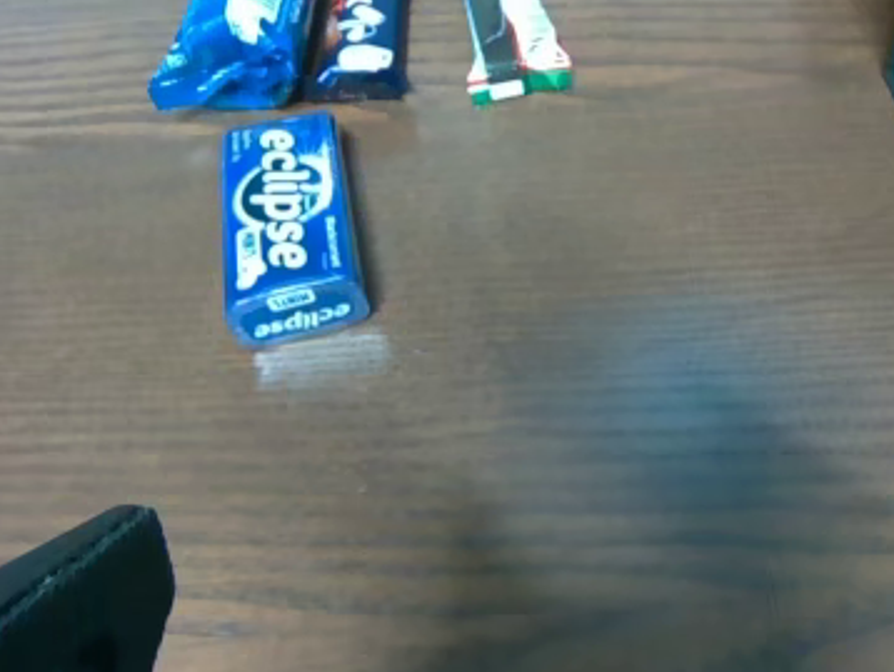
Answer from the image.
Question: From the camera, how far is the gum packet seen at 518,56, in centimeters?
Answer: The gum packet seen at 518,56 appears at a camera distance of 30.4 cm.

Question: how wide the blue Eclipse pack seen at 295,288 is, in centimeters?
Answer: A gripper closing on the blue Eclipse pack seen at 295,288 needs an opening of about 3.9 cm.

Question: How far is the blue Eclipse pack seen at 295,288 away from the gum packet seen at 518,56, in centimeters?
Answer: Straight-line distance, the blue Eclipse pack seen at 295,288 to the gum packet seen at 518,56: 12.7 cm.

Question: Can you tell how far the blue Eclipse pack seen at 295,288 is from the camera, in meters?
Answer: The camera sees the blue Eclipse pack seen at 295,288 at a depth of 0.234 m.

